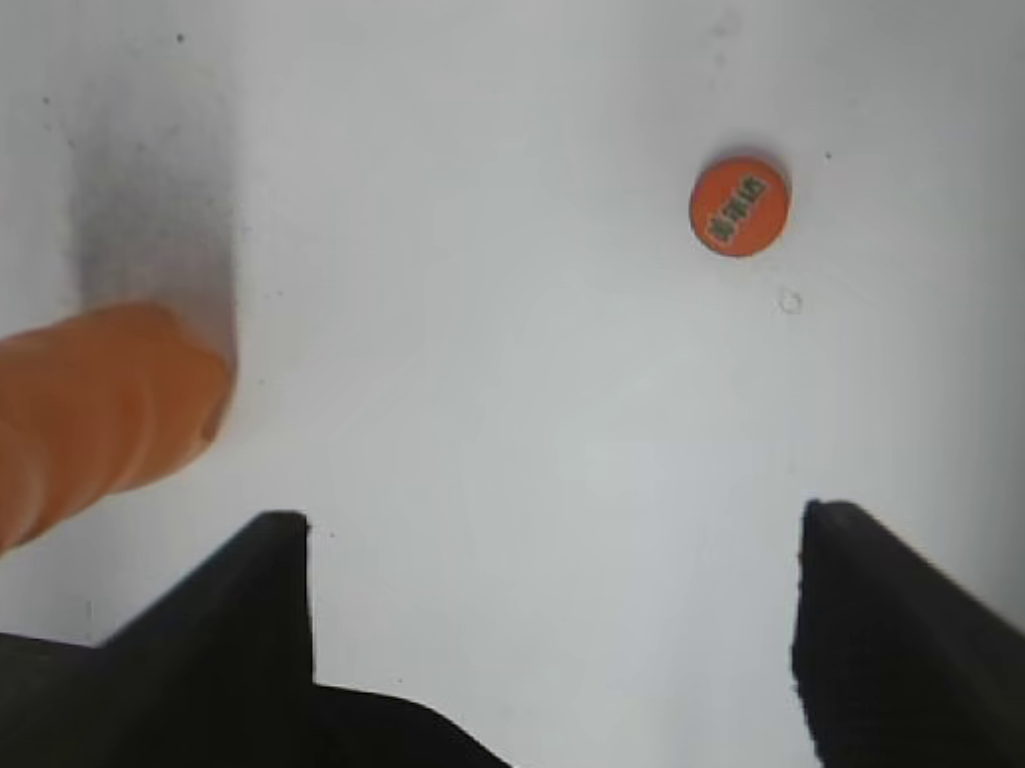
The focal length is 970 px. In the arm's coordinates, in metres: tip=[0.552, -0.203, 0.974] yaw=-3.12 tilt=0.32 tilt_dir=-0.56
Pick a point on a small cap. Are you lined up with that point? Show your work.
Small cap: pixel (741, 201)
Spot straight below the gripper: (706, 314)
Gap right in the picture: about 0.009 m
Gap up in the picture: about 0.034 m
Picture right, in the arm's axes = (cos(yaw), sin(yaw)) = (cos(-3.12), sin(-3.12)) = (-1.000, -0.022)
Picture up, in the arm's axes = (-sin(yaw), cos(yaw)) = (0.022, -1.000)
Move = gap right * picture right + gap up * picture up = 0.009 * (-1.000, -0.022) + 0.034 * (0.022, -1.000) = (-0.008, -0.034) m
New position = tip + move = (0.552, -0.203) + (-0.008, -0.034) = (0.544, -0.237) m
Length of the move = sqrt((-0.008)^2 + (-0.034)^2) = 0.035 m
Lined up (within 0.02 m)? 0.035 >= 0.02, so no
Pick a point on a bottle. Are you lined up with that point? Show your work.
Bottle: pixel (94, 404)
Spot straight below the gripper: (706, 314)
Gap right in the picture: about -0.163 m
Gap up in the picture: about -0.021 m
Picture right, in the arm's axes = (cos(yaw), sin(yaw)) = (cos(-3.12), sin(-3.12)) = (-1.000, -0.022)
Picture up, in the arm's axes = (-sin(yaw), cos(yaw)) = (0.022, -1.000)
Move = gap right * picture right + gap up * picture up = -0.163 * (-1.000, -0.022) + (-0.021) * (0.022, -1.000) = (0.163, 0.025) m
New position = tip + move = (0.552, -0.203) + (0.163, 0.025) = (0.715, -0.178) m
Length of the move = sqrt(0.163^2 + 0.025^2) = 0.165 m
Lined up (within 0.02 m)? 0.165 >= 0.02, so no
